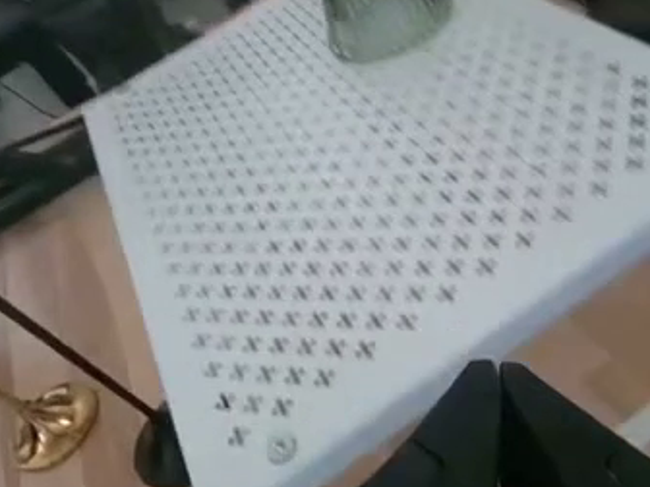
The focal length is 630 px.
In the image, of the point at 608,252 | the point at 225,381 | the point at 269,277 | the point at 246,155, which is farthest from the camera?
the point at 246,155

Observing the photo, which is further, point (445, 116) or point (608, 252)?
point (445, 116)

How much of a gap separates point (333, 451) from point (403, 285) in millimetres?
60

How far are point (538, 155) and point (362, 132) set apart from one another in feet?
0.28

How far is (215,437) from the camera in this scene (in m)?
0.20

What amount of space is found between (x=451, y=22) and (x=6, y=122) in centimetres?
86.9

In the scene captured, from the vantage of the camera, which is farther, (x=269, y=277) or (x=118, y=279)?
(x=118, y=279)

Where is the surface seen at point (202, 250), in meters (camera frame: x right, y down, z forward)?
(-0.049, 0.003, 0.276)

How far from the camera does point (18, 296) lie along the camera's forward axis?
2.048 ft

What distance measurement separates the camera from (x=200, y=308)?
25.1 centimetres

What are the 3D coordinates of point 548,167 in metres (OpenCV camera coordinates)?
(0.081, -0.028, 0.220)

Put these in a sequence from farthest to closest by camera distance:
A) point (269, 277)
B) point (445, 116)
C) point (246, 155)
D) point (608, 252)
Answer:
point (246, 155)
point (445, 116)
point (269, 277)
point (608, 252)

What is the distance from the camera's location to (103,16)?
0.64 metres

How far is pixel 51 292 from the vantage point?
606 millimetres

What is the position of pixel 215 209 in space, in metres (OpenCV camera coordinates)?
(-0.046, -0.014, 0.292)

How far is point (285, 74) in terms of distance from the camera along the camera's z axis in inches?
13.79

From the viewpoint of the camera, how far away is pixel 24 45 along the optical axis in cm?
104.4

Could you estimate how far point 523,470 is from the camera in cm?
7.5

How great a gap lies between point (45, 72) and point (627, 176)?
1.05 metres

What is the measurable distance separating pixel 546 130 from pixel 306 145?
0.11 meters

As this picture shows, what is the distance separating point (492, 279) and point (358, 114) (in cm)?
12.5

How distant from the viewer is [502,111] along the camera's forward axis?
0.831 feet

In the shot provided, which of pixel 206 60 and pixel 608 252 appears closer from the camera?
pixel 608 252
